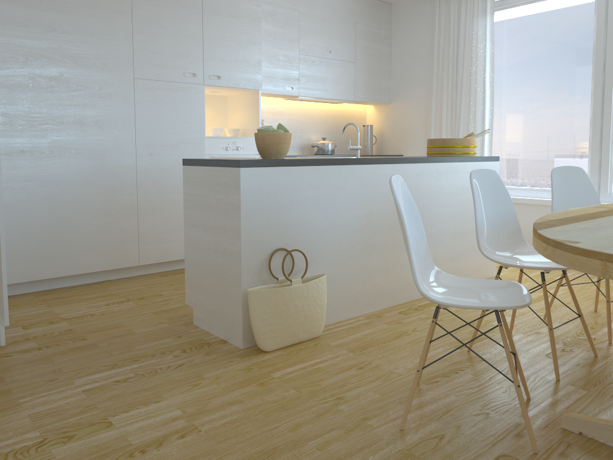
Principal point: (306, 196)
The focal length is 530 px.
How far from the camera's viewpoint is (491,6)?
204 inches

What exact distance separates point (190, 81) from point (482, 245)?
110 inches

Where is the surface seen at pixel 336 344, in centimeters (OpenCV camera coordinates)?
(16, 76, 272)

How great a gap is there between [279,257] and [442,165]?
149 centimetres

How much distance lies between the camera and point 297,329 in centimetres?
270

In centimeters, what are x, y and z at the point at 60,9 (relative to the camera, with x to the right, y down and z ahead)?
(-171, -130, 368)

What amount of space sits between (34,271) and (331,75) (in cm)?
342

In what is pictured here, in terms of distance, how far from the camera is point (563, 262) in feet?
4.99

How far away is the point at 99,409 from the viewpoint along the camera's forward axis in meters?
2.04

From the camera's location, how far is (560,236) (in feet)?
5.32

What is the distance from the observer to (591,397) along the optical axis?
2134 mm

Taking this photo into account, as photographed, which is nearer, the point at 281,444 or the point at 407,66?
the point at 281,444

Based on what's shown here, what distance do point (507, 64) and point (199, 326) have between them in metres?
3.97

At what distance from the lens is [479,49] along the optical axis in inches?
207

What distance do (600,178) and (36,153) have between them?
14.9ft

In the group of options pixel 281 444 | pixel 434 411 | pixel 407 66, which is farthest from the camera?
pixel 407 66

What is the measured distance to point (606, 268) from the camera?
1.37 m

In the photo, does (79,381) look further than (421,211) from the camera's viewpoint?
No

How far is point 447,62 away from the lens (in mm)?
5563

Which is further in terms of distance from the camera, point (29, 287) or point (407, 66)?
point (407, 66)

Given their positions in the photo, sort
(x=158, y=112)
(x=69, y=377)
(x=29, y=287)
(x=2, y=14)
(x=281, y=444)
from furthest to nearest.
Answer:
(x=158, y=112)
(x=29, y=287)
(x=2, y=14)
(x=69, y=377)
(x=281, y=444)

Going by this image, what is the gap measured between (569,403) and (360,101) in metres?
4.33

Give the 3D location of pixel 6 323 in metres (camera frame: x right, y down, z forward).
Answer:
(-1.54, 0.65, 2.72)
